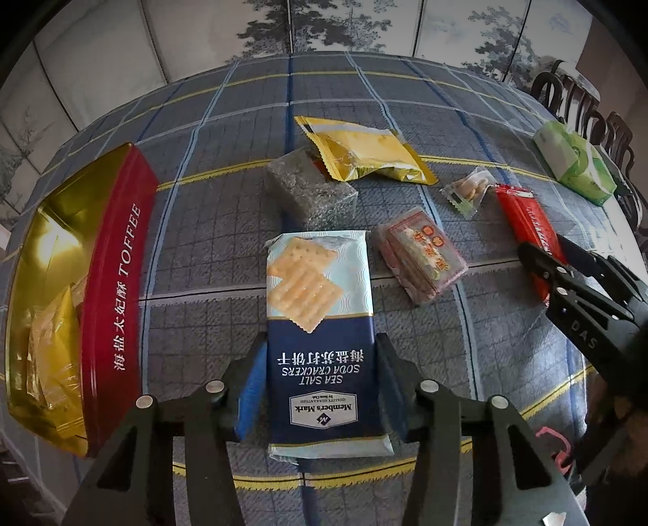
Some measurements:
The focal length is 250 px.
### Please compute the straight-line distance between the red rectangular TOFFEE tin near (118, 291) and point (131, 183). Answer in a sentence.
Point (131, 183) lies at a distance from the red rectangular TOFFEE tin near (118, 291) of about 8.6 cm.

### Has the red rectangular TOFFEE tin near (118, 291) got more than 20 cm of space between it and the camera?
no

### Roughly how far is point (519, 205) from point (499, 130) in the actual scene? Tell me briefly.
The distance of point (519, 205) from point (499, 130) is about 17.3 cm.

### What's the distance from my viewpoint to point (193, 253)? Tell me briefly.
The range from the camera to point (193, 253) is 15.3 cm.

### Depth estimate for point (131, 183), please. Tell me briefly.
From the lens, point (131, 183) is about 14.0 cm away.

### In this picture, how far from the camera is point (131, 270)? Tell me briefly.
Point (131, 270) has a depth from the camera of 13.6 cm.

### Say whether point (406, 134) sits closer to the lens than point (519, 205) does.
no

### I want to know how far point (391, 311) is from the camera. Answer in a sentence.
Relative to the camera, point (391, 311) sits at a depth of 13.8 cm.

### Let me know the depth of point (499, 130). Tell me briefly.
The distance between the lens and point (499, 130) is 23.0 cm.

